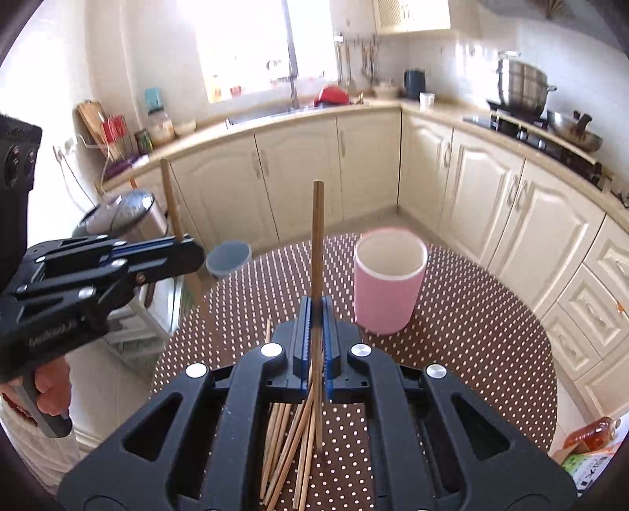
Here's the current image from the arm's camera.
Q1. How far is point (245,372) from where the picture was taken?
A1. 3 inches

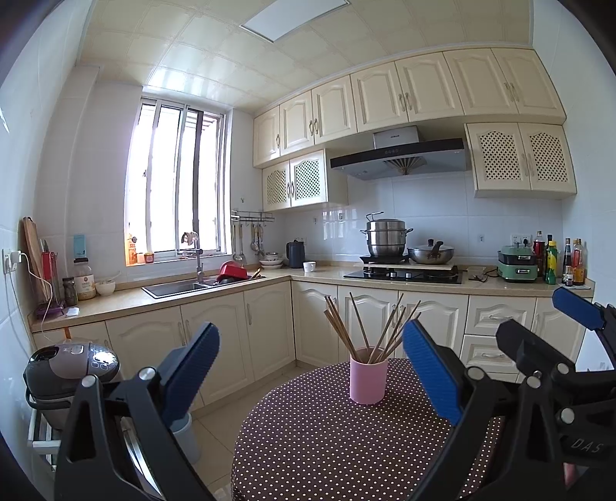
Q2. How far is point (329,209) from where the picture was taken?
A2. 86 inches

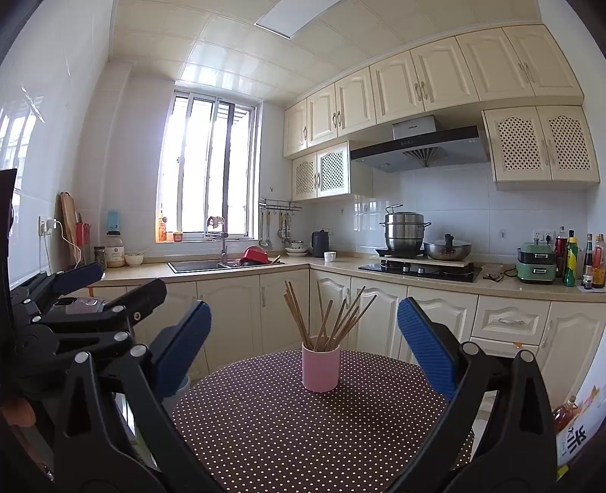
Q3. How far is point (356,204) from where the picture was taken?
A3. 85 inches

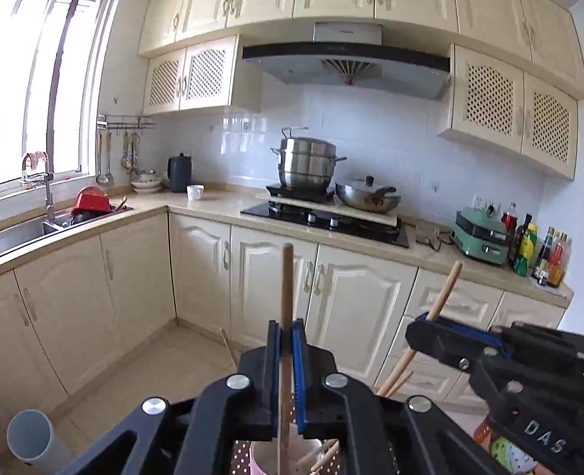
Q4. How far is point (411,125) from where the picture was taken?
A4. 51 inches

